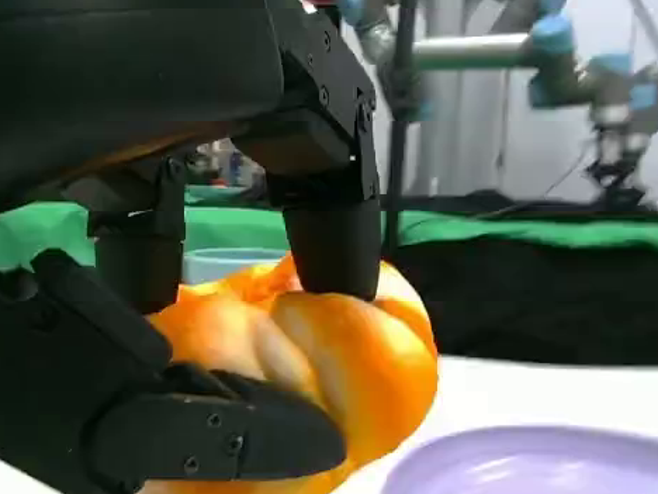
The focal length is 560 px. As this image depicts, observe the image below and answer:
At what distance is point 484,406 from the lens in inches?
15.91

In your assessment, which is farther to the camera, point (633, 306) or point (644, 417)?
point (633, 306)

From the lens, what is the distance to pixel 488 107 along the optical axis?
74.95 inches

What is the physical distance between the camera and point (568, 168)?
6.187 ft

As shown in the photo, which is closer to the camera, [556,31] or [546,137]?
[556,31]

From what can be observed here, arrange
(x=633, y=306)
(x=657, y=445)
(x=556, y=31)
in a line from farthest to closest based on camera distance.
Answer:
1. (x=556, y=31)
2. (x=633, y=306)
3. (x=657, y=445)

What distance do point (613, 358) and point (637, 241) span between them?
169mm

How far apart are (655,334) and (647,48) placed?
49.05 inches

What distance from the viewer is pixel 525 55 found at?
110.6cm

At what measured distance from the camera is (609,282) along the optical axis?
30.25 inches

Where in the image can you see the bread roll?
(300, 384)

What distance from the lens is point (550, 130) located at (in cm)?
190.3

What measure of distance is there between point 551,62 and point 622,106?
16.8cm

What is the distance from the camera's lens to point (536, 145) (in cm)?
192.3

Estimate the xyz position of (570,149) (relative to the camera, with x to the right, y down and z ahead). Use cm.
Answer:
(79.3, -32.1, 188.3)

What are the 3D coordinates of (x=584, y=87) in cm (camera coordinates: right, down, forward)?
(52.1, -32.7, 117.1)

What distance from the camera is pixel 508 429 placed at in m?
0.308

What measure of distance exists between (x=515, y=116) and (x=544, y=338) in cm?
137.7
